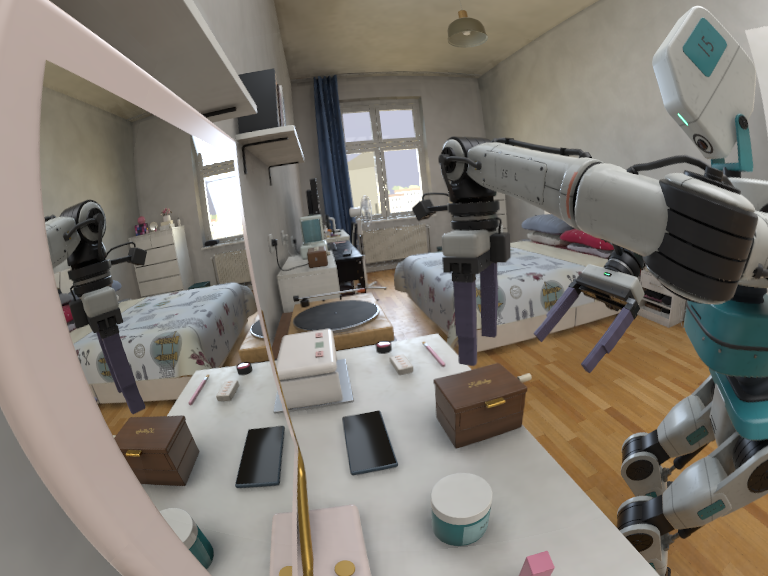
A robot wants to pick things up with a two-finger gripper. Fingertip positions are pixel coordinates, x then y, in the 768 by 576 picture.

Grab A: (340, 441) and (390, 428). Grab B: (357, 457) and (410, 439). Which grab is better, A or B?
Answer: A

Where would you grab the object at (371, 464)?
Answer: [[340, 446], [395, 435]]

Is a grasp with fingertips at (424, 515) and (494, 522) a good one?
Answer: Yes

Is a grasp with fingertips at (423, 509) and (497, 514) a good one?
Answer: Yes

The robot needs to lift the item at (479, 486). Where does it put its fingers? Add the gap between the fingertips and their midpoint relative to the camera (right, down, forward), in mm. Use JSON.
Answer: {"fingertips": [[422, 509], [499, 509]], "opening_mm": 89, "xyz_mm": [88, 253, 317]}

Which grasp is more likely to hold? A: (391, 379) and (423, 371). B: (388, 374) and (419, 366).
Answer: B

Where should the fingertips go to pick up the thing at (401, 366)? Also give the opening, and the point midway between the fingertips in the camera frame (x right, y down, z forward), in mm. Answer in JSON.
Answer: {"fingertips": [[383, 370], [420, 364]], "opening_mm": 84, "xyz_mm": [40, 178, 730]}

